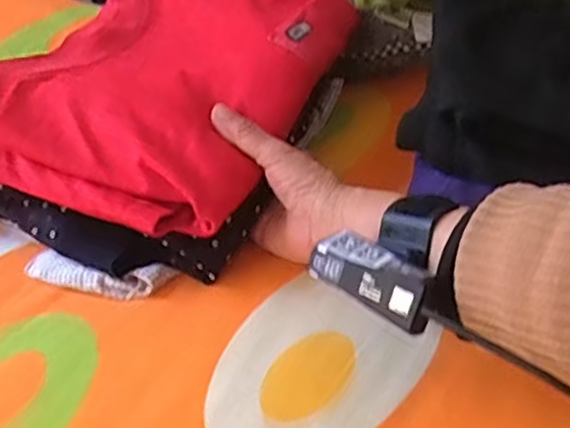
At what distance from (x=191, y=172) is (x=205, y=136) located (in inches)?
1.35

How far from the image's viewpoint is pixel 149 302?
46.5cm

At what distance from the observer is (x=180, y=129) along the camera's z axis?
47.8cm

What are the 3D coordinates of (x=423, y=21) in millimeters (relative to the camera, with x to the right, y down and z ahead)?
(125, -175, 624)

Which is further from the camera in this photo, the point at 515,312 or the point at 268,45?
the point at 268,45

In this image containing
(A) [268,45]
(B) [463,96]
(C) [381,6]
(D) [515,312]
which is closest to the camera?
(D) [515,312]

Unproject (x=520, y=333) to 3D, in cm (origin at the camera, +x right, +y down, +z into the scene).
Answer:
(11.3, 5.7, 32.8)

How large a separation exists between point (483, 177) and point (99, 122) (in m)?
0.27

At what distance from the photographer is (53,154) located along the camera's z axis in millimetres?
477

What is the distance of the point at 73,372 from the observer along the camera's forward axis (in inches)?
16.99

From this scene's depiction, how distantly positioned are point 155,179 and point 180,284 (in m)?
0.07

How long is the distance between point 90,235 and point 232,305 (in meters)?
0.11

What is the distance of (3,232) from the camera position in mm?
529

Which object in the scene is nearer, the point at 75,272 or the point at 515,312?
the point at 515,312

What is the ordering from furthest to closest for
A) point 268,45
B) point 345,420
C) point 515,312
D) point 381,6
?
1. point 381,6
2. point 268,45
3. point 345,420
4. point 515,312

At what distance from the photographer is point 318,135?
611 mm

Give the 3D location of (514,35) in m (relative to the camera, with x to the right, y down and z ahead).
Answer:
(0.171, -0.132, 0.508)

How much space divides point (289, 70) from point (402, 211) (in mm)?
180

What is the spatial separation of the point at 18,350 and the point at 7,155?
0.13 metres

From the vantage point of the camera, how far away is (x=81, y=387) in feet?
1.39

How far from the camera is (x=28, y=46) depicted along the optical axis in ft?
2.25

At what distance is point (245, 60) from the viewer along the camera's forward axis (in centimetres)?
52.8

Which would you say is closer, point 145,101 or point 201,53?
point 145,101
